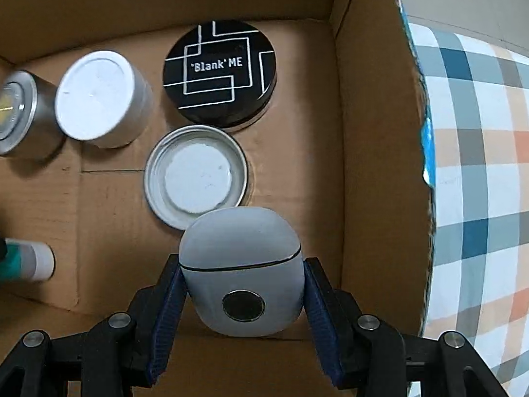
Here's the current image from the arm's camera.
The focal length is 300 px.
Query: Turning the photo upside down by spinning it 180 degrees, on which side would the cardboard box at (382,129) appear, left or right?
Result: left
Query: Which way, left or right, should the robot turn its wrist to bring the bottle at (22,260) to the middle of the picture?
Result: left
